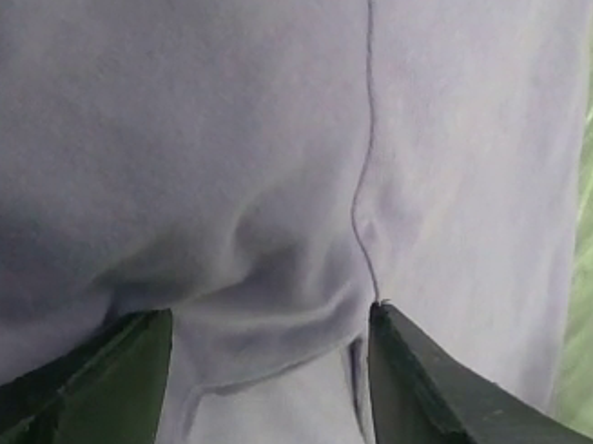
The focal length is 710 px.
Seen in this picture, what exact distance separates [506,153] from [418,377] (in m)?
0.138

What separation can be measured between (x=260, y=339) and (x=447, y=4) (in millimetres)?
92

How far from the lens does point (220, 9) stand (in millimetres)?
124

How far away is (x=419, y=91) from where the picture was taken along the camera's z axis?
6.86 inches

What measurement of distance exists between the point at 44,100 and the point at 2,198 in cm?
1.7

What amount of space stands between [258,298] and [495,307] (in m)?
0.131

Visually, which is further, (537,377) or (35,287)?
(537,377)

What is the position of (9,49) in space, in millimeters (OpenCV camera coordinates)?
(-42, -25, 103)

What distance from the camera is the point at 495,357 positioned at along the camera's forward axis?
0.922 feet

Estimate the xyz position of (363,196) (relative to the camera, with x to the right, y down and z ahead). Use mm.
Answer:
(16, -6, 173)

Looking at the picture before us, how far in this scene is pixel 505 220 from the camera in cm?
24.0

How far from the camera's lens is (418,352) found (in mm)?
111

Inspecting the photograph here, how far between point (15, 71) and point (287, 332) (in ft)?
0.305

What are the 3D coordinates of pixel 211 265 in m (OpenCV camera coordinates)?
(-0.018, 0.009, 0.146)

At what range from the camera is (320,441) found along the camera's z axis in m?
0.205

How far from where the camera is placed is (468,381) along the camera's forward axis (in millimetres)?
99

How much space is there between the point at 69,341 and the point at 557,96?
0.566 ft

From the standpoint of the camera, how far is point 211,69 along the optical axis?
0.418 feet

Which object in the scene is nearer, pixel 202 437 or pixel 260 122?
pixel 260 122

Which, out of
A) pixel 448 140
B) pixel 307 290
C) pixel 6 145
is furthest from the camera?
pixel 448 140

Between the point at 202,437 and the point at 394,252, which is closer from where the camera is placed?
the point at 202,437

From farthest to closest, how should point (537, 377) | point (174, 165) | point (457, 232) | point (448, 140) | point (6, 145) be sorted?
point (537, 377), point (457, 232), point (448, 140), point (174, 165), point (6, 145)

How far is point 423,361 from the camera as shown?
10.7 cm
